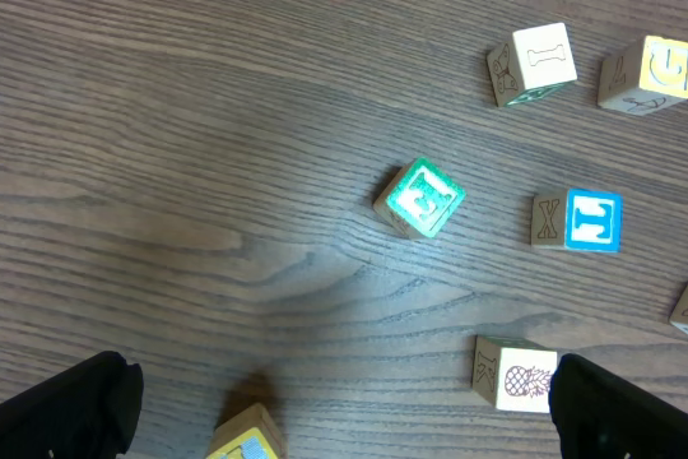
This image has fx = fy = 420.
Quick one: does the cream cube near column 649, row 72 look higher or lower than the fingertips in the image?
Higher
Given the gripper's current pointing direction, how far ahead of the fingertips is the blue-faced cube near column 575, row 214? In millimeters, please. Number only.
121
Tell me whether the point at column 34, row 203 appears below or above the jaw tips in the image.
Above
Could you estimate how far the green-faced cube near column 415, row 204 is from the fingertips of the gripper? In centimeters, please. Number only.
12.3
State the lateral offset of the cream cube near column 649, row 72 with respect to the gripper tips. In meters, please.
right 0.168
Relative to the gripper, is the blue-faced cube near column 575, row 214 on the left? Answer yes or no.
No
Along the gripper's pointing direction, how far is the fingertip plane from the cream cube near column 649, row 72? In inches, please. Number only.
6.3
